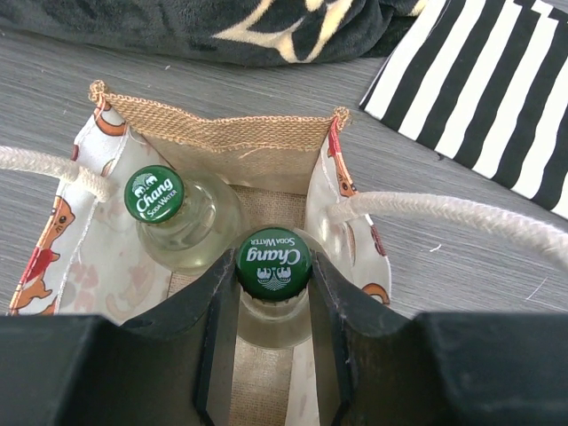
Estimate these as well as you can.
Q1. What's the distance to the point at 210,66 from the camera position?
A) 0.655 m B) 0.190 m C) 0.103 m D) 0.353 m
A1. D

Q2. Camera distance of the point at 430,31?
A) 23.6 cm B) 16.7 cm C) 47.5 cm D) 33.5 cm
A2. D

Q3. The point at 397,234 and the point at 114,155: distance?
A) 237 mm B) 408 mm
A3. A

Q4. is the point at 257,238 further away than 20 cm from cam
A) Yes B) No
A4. B

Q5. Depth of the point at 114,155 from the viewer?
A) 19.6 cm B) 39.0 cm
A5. A

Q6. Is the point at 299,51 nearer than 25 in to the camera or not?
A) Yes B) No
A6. A

